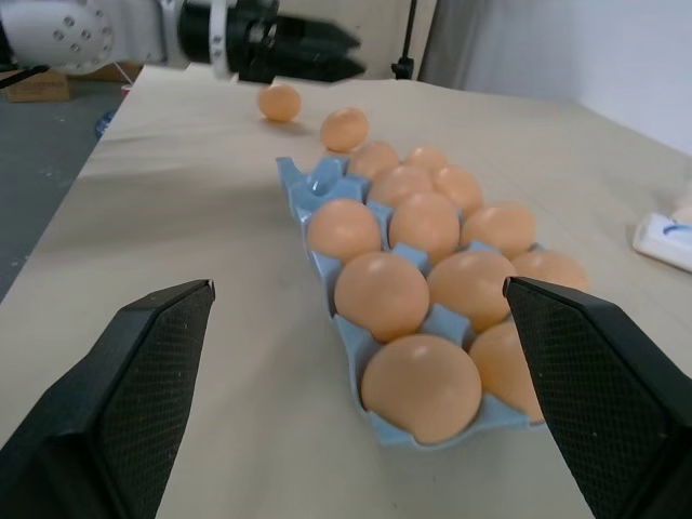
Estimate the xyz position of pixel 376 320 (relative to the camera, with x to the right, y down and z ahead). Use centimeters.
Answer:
(1.7, 2.9, 19.9)

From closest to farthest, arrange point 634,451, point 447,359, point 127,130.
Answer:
point 634,451
point 447,359
point 127,130

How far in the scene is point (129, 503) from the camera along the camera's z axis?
6.2 cm

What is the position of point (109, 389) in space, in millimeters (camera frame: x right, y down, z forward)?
(-32, 18, 59)

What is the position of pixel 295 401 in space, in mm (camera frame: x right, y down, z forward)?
(-21, 68, 202)

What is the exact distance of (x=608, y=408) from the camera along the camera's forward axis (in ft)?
0.217

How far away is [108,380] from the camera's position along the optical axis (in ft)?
0.198

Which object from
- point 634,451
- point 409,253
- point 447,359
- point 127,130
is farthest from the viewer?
point 127,130

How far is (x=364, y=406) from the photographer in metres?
0.180

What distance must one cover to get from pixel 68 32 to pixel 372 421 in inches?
12.43

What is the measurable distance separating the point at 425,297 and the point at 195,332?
0.140m

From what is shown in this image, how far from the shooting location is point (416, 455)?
0.609ft

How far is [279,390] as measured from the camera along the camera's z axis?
206mm

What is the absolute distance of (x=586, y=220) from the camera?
41.5 centimetres

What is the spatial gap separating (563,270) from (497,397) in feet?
0.318

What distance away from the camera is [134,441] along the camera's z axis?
6.4 centimetres

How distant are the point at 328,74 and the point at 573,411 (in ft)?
1.007

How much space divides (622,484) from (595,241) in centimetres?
37.0

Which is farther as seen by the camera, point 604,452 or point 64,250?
point 64,250

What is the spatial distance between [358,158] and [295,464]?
0.225 metres

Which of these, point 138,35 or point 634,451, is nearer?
point 634,451

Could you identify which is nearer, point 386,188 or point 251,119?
point 386,188

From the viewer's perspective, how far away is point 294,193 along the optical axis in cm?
29.4
